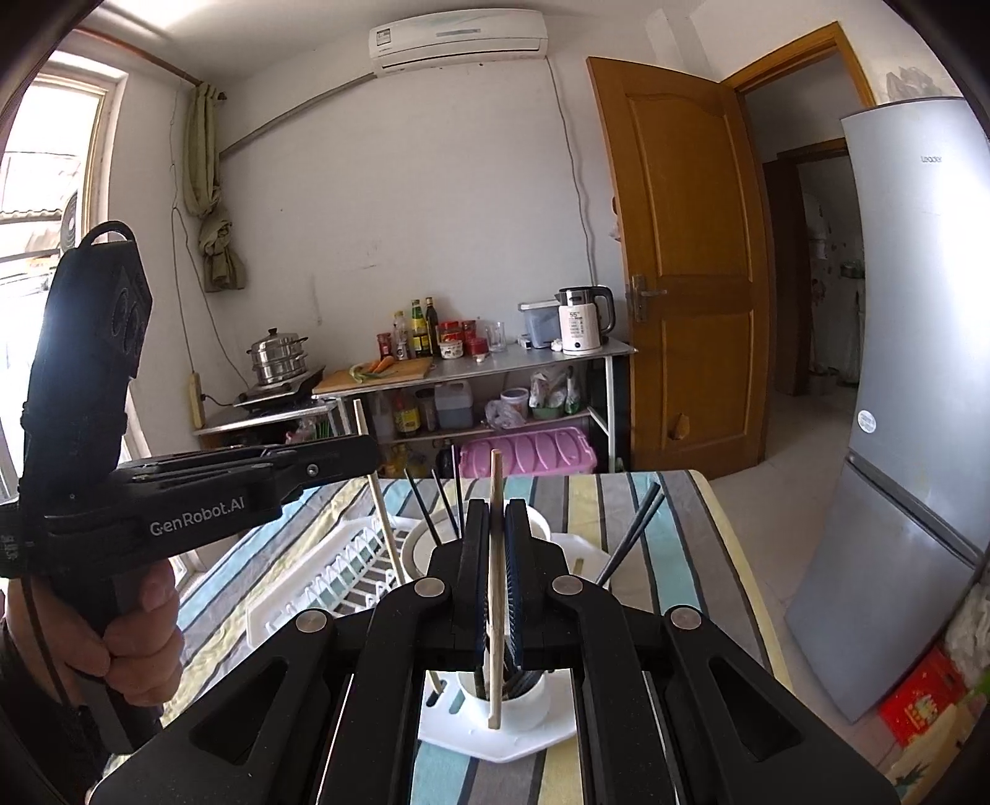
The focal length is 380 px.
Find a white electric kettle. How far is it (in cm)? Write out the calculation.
Location: (582, 330)
Endpoints: (582, 286), (592, 351)
Span in the image = sqrt((592 - 582)**2 + (351 - 286)**2) = 66 px
Real span ~ 23.3 cm
Distance = focal length * real span / span in the image = 380 * 23.3 / 66 = 134.2 cm
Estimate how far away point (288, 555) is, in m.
0.489
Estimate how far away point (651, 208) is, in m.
1.216
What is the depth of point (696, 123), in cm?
107.7
